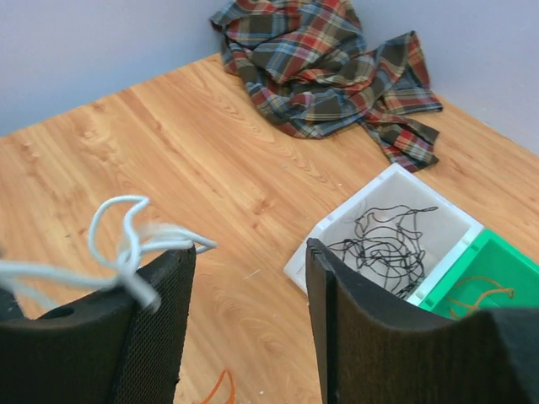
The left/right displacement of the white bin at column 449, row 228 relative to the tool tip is 210 mm to the right.
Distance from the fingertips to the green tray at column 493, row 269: 356 mm.
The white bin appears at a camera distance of 404 mm.
